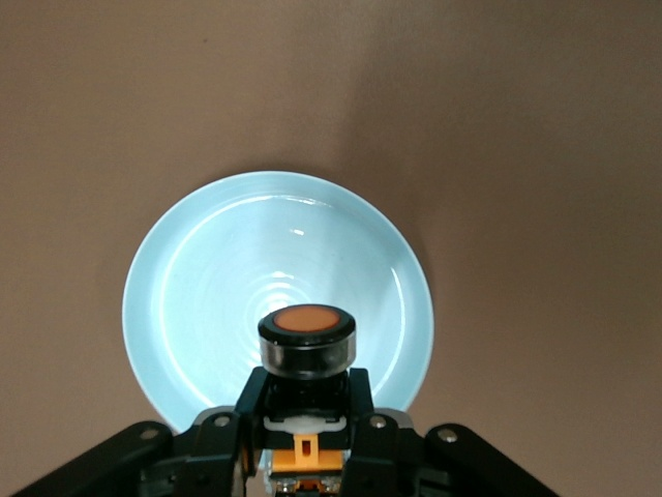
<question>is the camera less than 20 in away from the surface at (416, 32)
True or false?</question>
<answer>true</answer>
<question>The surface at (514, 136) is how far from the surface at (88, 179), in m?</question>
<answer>It comes to 0.258 m.</answer>
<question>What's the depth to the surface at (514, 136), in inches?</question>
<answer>Estimated at 9.2 in.</answer>
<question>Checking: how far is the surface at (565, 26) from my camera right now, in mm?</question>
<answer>Close to 224 mm.</answer>
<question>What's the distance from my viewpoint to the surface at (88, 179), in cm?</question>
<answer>I'd say 24.4 cm.</answer>
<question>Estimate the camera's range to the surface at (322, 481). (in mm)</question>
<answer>136 mm, roughly.</answer>
